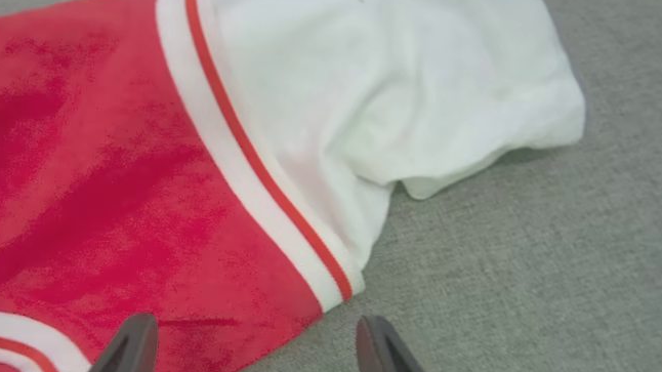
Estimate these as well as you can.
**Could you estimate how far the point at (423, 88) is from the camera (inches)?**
~6.2 inches

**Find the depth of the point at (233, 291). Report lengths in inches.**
~5.6 inches

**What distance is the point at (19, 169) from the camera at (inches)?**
~5.8 inches

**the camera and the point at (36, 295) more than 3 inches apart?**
yes

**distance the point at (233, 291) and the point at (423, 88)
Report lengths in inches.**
~3.2 inches

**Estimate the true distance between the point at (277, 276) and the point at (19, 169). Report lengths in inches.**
~3.4 inches

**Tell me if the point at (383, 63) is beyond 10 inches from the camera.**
no

